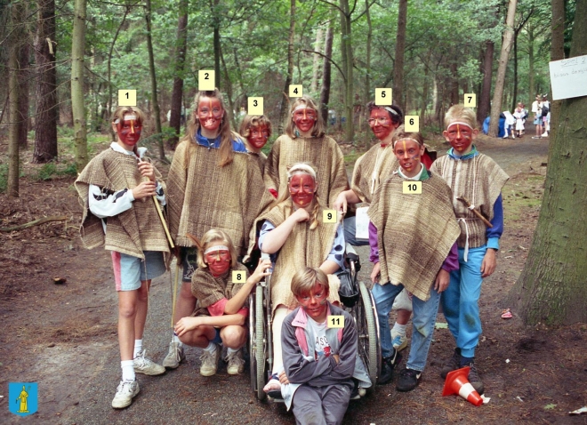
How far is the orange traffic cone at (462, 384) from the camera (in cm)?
333.8
